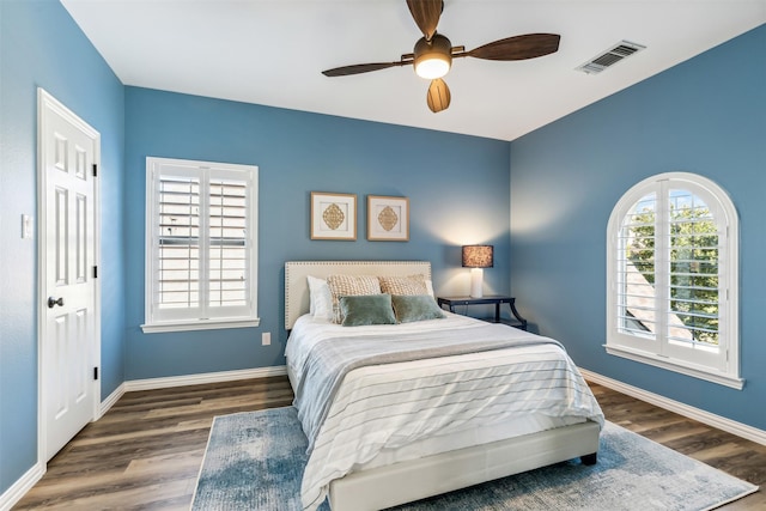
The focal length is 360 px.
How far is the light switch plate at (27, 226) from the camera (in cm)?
196.6
